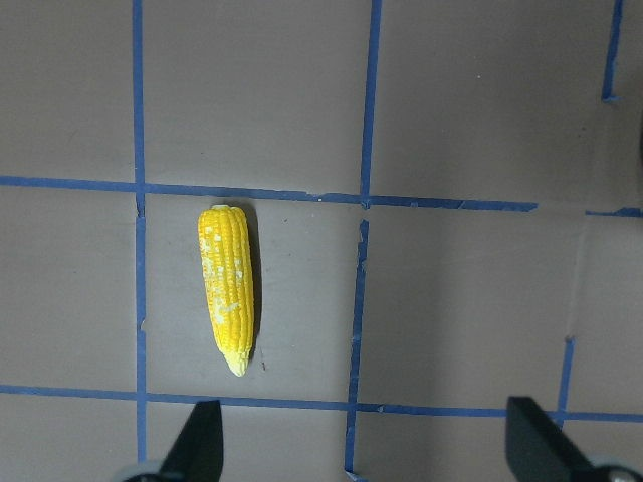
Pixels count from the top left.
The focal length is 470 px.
The corn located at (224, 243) — depth? [cm] Tell me briefly.
45.3 centimetres, roughly.
Determine if the corn is positioned left of the end effector. Reply YES or NO.
YES.
